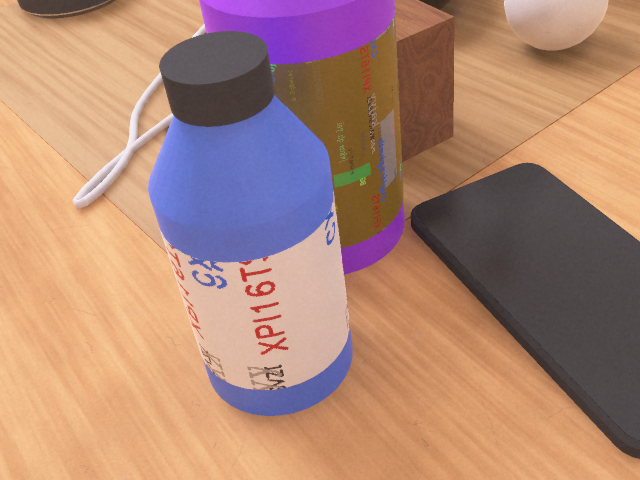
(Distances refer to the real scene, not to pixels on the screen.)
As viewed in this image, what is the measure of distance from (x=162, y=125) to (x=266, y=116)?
22.1 cm

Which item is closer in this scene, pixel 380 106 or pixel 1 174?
pixel 380 106

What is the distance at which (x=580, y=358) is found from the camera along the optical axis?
263 millimetres

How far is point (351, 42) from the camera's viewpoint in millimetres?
253

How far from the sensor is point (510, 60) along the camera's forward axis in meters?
0.436

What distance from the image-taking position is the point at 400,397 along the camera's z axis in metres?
0.269

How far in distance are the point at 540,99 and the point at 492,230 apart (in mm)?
119

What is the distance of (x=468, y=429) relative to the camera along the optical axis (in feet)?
0.839

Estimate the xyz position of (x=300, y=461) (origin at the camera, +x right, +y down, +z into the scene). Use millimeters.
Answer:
(-7, 75, 254)

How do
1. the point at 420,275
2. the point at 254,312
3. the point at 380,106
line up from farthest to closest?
the point at 420,275 > the point at 380,106 > the point at 254,312

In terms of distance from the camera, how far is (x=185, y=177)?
8.32 inches

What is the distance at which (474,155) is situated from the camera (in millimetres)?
371

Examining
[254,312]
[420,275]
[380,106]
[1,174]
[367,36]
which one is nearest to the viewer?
[254,312]

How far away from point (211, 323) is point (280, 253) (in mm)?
39

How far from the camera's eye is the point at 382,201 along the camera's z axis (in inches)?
11.99

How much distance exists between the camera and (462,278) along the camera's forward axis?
0.998 ft

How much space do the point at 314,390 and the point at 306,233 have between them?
69 millimetres

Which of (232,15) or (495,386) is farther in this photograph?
(495,386)

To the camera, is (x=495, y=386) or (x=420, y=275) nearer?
(x=495, y=386)

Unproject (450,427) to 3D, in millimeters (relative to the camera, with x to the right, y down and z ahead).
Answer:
(45, 64, 257)

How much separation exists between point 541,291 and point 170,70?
0.541 feet

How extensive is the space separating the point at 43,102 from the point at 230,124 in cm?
29.7

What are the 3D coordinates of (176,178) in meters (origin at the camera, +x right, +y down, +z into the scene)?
(-0.041, -0.017, 0.214)
